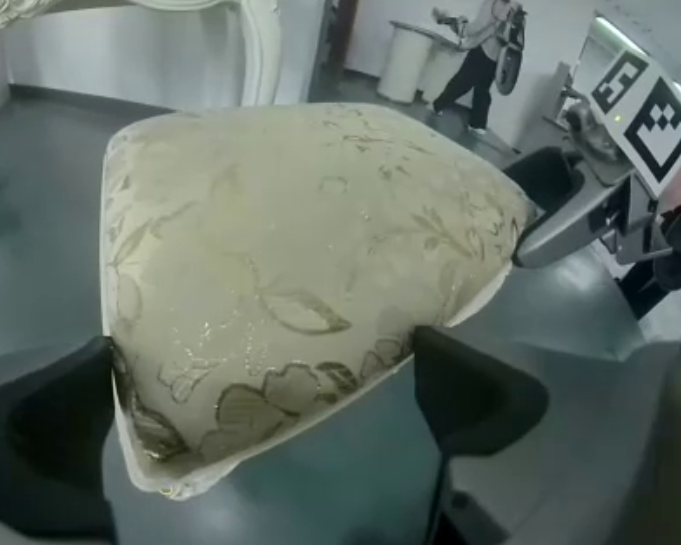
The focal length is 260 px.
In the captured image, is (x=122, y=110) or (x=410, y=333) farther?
(x=122, y=110)

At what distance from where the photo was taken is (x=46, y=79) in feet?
2.183

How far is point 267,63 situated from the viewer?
39.8 centimetres

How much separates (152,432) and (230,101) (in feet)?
3.748

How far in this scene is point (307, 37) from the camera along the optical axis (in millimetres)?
682

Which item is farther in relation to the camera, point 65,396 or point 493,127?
point 493,127

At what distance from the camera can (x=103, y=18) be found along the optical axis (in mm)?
515

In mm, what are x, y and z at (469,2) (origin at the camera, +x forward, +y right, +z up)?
(1994, 1703, 2794)

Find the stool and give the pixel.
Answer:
(296,239)

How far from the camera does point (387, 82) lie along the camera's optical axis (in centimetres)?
230.6

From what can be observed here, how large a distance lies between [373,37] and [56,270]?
3573 millimetres

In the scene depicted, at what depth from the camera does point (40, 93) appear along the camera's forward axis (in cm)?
72.2

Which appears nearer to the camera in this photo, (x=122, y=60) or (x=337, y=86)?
(x=122, y=60)

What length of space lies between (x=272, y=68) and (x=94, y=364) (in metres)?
0.564

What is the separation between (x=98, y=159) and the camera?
675 mm

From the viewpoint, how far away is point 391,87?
232.5 cm

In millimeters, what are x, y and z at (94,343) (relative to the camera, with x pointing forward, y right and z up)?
(74, -90, -34)

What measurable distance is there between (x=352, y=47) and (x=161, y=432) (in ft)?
11.948
